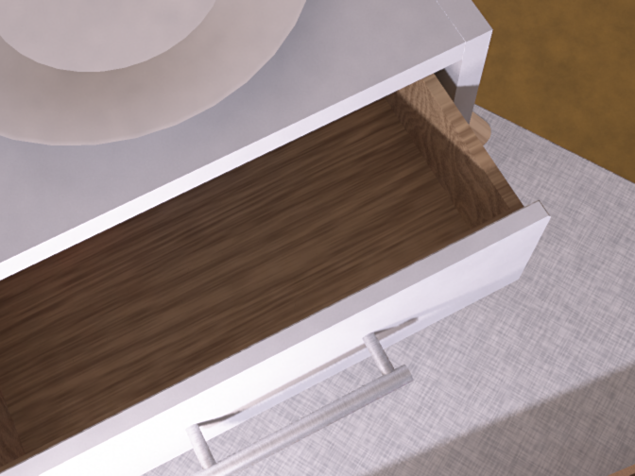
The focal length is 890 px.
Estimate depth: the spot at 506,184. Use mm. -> 521
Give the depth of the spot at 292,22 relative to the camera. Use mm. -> 502
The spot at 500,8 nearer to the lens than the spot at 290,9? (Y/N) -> N
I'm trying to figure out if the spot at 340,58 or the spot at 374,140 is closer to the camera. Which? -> spot at 340,58
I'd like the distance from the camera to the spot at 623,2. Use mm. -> 2098
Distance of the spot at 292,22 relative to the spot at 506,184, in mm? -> 154
